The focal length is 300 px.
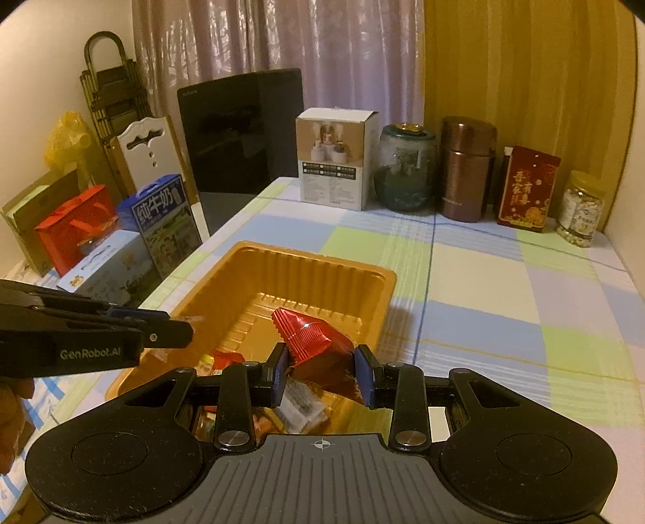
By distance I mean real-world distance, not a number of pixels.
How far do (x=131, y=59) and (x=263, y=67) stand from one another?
1.164m

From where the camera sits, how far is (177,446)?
50mm

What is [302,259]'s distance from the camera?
14.37 inches

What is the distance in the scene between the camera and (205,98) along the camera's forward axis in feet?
2.377

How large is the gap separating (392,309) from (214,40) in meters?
1.754

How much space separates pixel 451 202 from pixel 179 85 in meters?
1.851

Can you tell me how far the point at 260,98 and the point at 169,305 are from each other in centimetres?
59.2

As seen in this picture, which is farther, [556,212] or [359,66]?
[359,66]

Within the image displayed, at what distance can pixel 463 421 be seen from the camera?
6.5 cm

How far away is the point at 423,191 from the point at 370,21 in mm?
1105

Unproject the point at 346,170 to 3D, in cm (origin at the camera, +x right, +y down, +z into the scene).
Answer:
(4.7, -20.1, 53.7)

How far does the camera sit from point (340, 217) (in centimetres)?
56.8

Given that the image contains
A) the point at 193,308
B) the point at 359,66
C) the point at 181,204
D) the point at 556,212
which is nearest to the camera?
the point at 193,308

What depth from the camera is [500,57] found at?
388 millimetres

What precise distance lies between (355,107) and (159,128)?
97.7 cm

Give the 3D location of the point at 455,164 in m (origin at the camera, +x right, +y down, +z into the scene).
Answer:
(0.247, -0.210, 0.490)

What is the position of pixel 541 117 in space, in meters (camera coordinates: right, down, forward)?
(0.451, -0.331, 0.427)

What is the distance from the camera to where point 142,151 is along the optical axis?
1.101 metres

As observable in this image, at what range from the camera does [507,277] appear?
0.410 metres

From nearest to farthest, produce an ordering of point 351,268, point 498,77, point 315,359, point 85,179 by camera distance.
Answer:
point 315,359, point 351,268, point 498,77, point 85,179

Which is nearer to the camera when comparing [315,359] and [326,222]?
[315,359]

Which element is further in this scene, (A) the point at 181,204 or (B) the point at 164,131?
(B) the point at 164,131

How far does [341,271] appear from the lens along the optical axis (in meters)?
0.353
